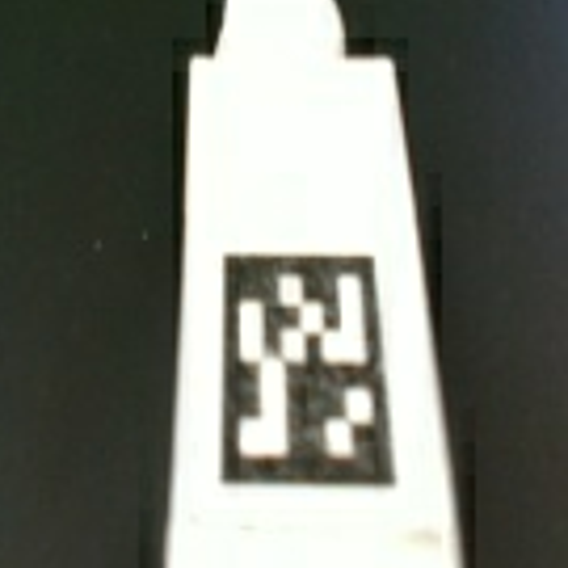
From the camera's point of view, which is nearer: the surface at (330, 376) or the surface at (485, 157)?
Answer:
The surface at (330, 376) and the surface at (485, 157) differ in depth, and the closer of them is the surface at (330, 376).
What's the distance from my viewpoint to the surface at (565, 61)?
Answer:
Looking through the camera, the surface at (565, 61) is about 156 mm away.
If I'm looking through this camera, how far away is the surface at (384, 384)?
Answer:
The camera is separated from the surface at (384, 384) by 82 mm.
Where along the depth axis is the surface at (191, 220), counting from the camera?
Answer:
The range from the camera to the surface at (191, 220) is 92 mm.
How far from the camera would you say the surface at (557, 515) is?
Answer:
The z-distance from the camera to the surface at (557, 515) is 110 mm.
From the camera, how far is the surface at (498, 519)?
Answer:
Looking through the camera, the surface at (498, 519) is about 109 mm away.
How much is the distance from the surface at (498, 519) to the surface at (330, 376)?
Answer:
The surface at (498, 519) and the surface at (330, 376) sit about 42 mm from each other.
